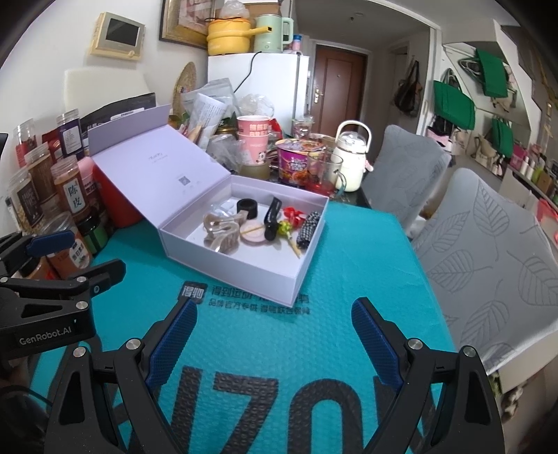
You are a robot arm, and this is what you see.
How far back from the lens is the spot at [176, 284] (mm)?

295 mm

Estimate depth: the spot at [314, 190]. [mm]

502 mm

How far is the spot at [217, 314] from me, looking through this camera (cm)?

26.4 cm

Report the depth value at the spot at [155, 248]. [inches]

13.7 in

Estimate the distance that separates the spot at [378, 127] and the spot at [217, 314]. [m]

3.376 m

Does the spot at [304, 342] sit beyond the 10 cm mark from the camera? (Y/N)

Y

